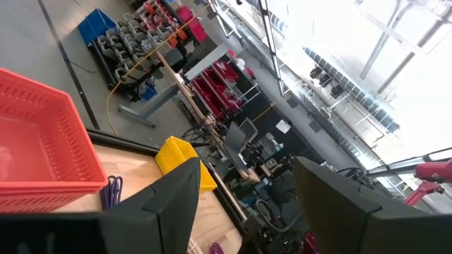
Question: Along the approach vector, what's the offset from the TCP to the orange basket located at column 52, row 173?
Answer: 14.9cm

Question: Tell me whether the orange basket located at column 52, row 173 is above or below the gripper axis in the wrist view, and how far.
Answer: 9.3cm down

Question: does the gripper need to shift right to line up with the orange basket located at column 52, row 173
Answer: nope

